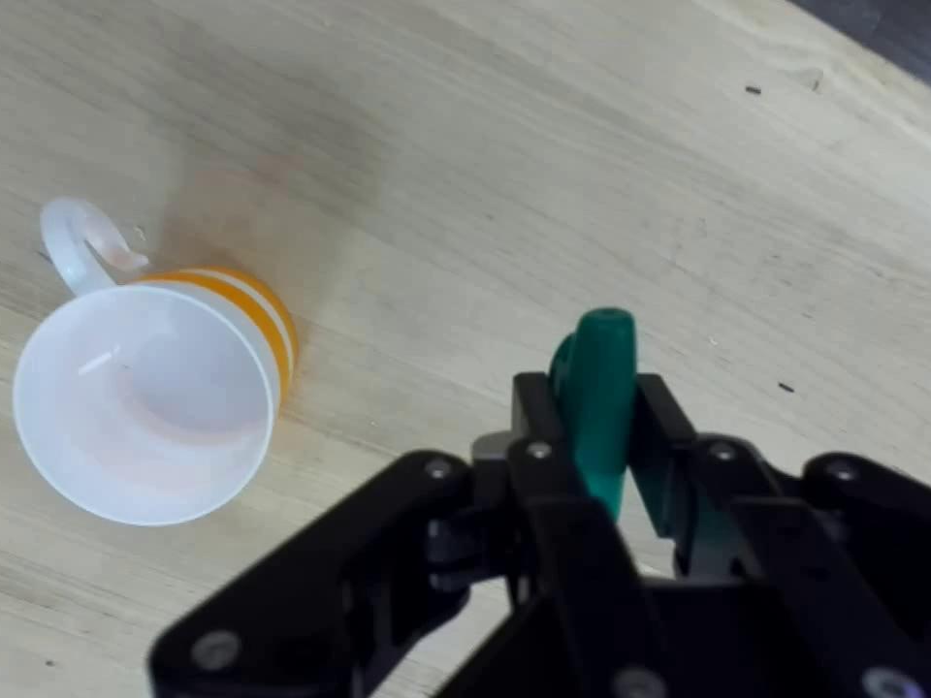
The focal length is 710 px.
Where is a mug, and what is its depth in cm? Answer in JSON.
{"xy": [154, 406], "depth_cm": 27.6}
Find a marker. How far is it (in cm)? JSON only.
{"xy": [602, 388], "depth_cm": 15.3}
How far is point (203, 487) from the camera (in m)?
0.23
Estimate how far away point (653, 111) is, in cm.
28.2
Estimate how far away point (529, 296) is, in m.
0.29
